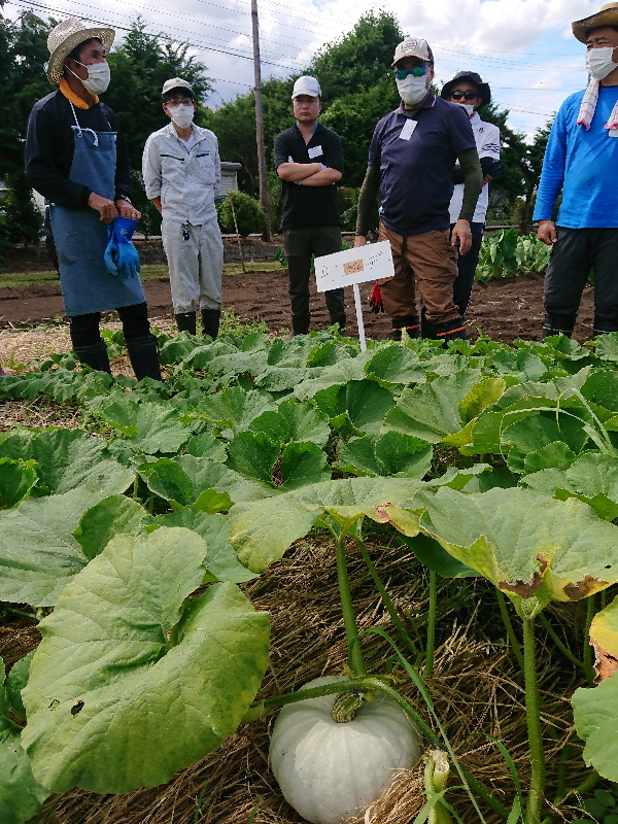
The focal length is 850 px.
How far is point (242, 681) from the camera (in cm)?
195.0
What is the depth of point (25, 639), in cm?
237.5
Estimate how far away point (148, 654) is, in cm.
201.0
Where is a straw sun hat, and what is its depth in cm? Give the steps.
Pixel: (69, 42)
Endpoints: (47, 64), (99, 26)
Size in pixels = √((99 - 47)² + (64 - 26)²) = 64 px
Real size ≈ 31.4 cm
Depth = focal length × real size / size in pixels = 850 × 31.4 / 64 = 417.0 cm
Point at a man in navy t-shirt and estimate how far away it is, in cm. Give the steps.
Pixel: (420, 196)
Endpoints: (414, 37), (428, 336)
Size in pixels = √((428 - 414)² + (336 - 37)²) = 299 px
Real size ≈ 165.8 cm
Depth = focal length × real size / size in pixels = 850 × 165.8 / 299 = 471.3 cm
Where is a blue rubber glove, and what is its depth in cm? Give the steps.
Pixel: (122, 248)
Endpoints: (119, 217), (124, 278)
Size in pixels = √((124 - 119)² + (278 - 217)²) = 61 px
Real size ≈ 30.8 cm
Depth = focal length × real size / size in pixels = 850 × 30.8 / 61 = 429.2 cm
